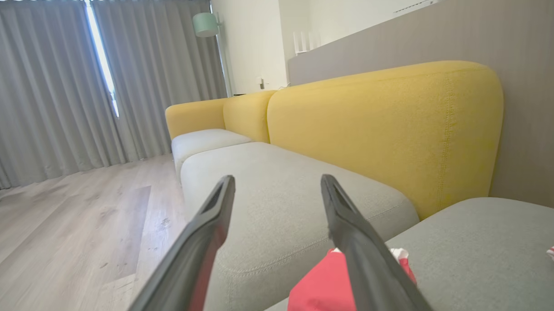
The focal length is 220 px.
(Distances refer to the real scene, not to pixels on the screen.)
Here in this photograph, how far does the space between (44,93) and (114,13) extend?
4.114 ft

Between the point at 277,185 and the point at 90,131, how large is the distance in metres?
3.118

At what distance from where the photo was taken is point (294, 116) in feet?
3.878

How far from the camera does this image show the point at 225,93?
338.8 centimetres

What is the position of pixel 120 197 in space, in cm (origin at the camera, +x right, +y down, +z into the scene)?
(-124.9, 33.3, 173.0)

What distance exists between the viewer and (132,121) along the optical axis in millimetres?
2910

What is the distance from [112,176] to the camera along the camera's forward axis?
2327 millimetres

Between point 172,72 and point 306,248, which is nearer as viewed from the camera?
point 306,248

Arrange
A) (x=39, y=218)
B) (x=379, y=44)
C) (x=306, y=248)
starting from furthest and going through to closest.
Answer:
(x=39, y=218), (x=379, y=44), (x=306, y=248)

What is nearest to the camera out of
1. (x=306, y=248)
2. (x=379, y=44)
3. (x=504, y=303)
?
(x=504, y=303)

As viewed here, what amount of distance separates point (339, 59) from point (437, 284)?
3.926ft

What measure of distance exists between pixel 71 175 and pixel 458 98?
359.8 cm

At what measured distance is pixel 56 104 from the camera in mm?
2528

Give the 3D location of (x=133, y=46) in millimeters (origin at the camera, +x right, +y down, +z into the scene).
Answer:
(-1814, -1383, 2787)

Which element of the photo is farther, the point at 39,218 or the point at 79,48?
the point at 79,48

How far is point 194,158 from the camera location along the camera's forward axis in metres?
1.243

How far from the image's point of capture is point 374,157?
2.426 feet

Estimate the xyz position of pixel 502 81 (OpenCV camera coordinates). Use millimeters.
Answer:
(673, -223, 640)

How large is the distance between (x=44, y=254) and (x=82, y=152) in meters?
2.132

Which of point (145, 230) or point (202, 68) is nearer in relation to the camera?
point (145, 230)

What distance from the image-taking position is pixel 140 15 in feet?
9.104

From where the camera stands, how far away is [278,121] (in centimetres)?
136.5

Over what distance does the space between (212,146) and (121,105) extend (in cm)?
217.5
